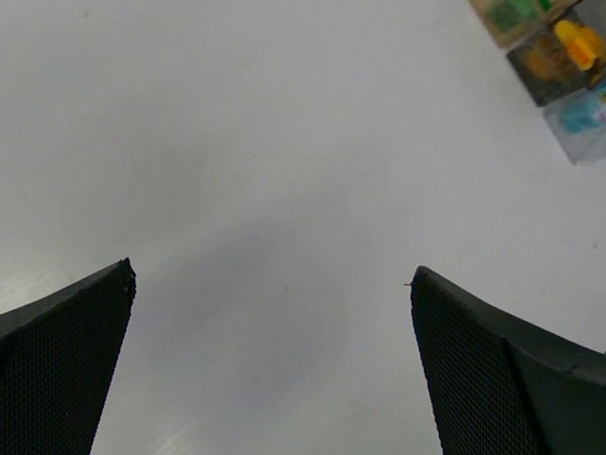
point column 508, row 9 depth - 20.2 inches.
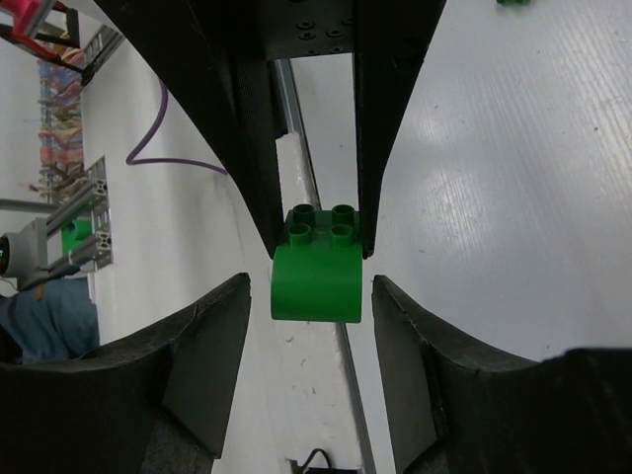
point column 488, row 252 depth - 14.0 inches.
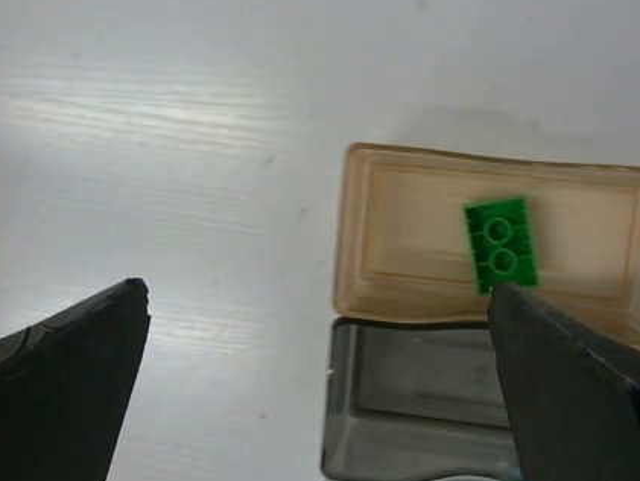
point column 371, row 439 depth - 13.7 inches.
